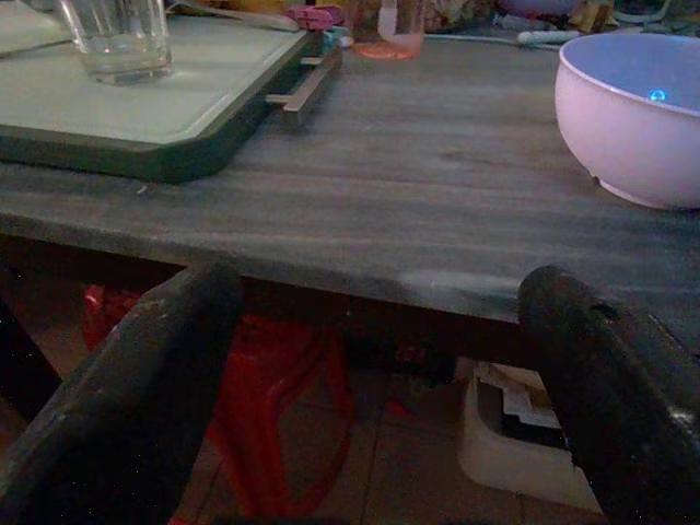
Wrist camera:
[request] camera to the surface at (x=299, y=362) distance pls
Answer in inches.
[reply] 20.6 in or so.
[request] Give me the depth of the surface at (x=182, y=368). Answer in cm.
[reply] 6.9 cm.
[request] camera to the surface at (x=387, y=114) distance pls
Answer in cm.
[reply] The surface at (x=387, y=114) sits about 32.0 cm away.
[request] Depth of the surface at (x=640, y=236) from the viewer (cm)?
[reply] The camera is 21.7 cm from the surface at (x=640, y=236).
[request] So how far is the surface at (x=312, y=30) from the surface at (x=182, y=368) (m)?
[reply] Just about 0.429 m.
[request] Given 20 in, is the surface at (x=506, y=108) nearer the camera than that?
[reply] Yes.
